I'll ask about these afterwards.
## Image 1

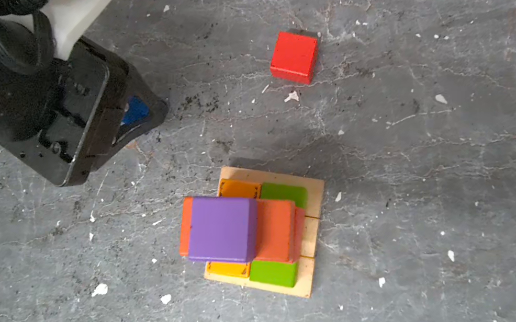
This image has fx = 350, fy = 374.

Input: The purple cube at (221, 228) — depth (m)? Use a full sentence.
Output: The estimated depth of the purple cube at (221, 228) from the camera is 0.175 m.
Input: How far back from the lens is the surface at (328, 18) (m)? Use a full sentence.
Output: The camera sees the surface at (328, 18) at a depth of 0.274 m.
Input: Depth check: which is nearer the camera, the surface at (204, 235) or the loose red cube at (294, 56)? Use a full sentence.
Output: Looking at the surface at (204, 235) and the loose red cube at (294, 56), the camera sits closer to the surface at (204, 235).
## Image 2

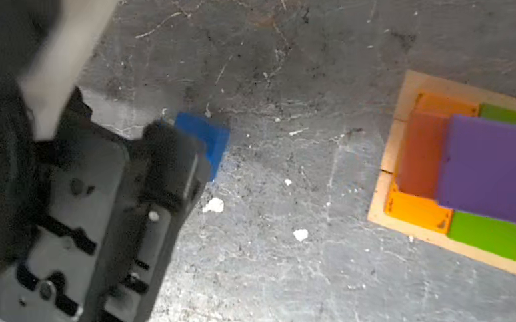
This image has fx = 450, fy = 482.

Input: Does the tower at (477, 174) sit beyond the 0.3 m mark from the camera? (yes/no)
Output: no
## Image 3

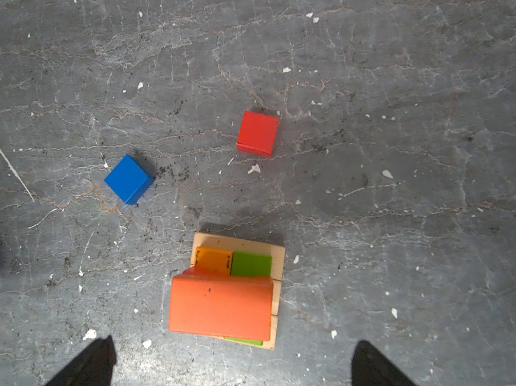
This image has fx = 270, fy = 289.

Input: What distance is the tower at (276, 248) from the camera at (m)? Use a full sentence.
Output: The tower at (276, 248) has a depth from the camera of 0.220 m.
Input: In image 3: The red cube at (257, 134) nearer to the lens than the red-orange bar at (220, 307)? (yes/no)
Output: no
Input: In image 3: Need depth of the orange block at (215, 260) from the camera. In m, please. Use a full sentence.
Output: The distance from the camera to the orange block at (215, 260) is 0.204 m.
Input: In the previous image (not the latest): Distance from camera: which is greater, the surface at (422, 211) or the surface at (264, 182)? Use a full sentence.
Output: Ranking the surface at (422, 211) and the surface at (264, 182) by depth, the farther comes out as the surface at (264, 182).
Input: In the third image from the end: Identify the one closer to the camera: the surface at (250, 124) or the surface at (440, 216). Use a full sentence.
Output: In the depth comparison of the surface at (250, 124) and the surface at (440, 216), the closer one is the surface at (440, 216).
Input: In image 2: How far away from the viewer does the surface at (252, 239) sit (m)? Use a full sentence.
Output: The estimated depth of the surface at (252, 239) from the camera is 0.258 m.
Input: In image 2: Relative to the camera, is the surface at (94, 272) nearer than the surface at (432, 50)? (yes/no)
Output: yes
